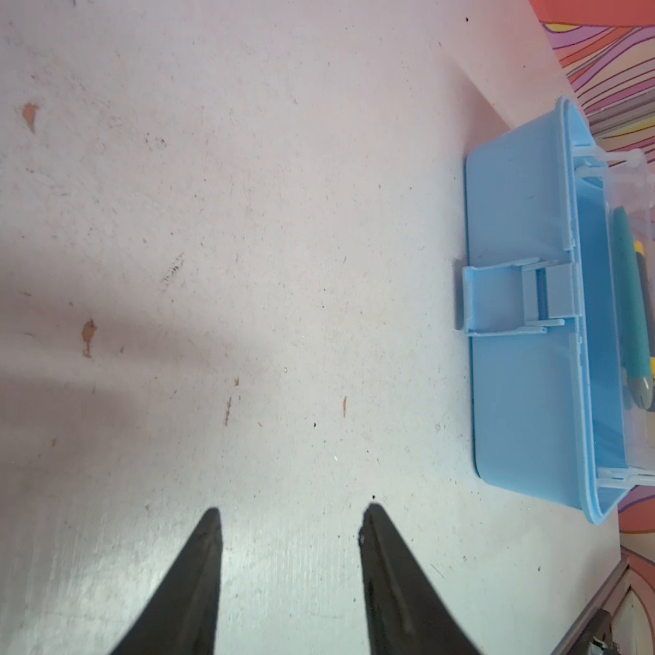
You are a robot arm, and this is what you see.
* **the light-blue tool kit box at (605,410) distance from fingertips:** 13 inches.
